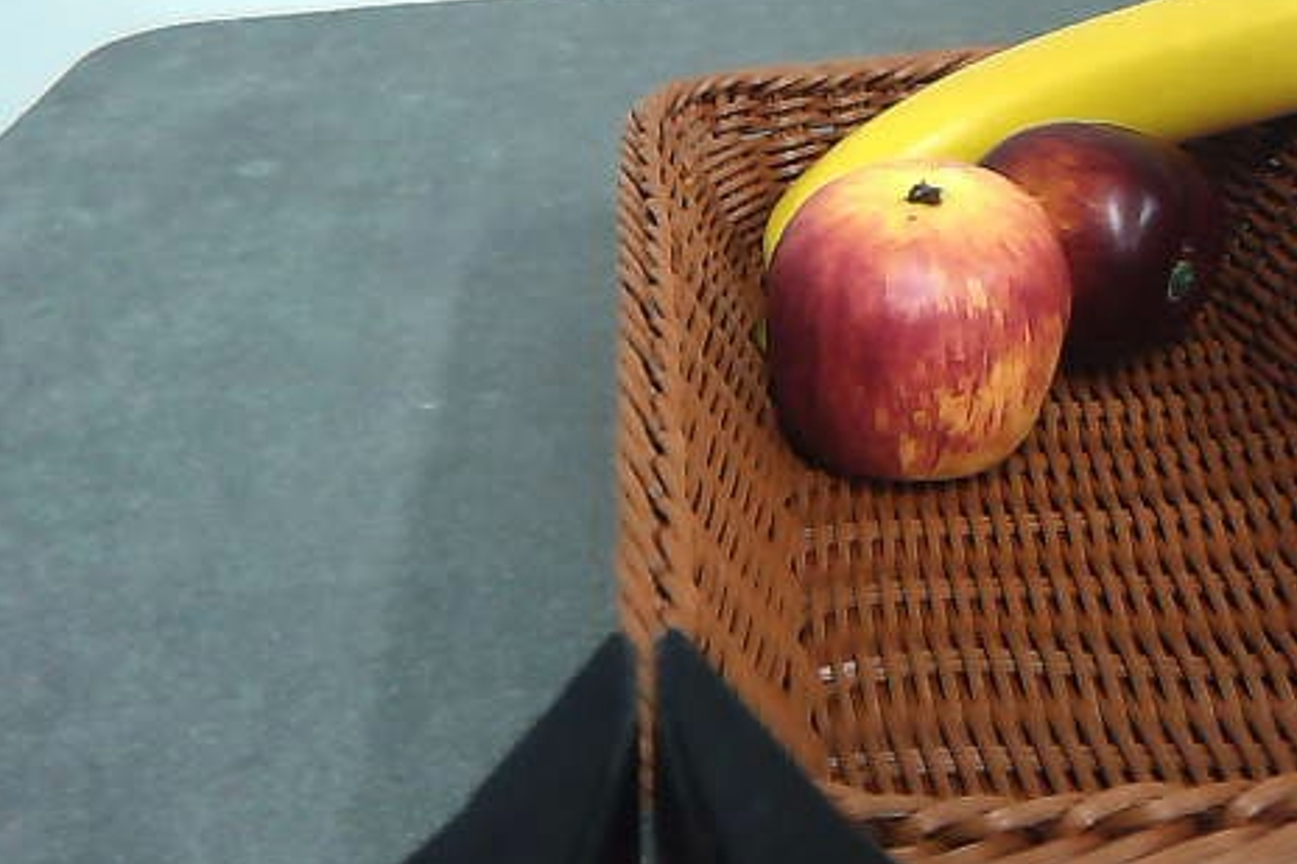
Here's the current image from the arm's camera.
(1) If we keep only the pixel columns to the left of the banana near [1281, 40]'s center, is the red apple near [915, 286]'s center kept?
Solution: Yes.
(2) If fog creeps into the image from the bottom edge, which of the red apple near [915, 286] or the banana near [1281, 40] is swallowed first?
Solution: The red apple.
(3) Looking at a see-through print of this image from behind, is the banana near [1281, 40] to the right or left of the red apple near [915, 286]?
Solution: Left.
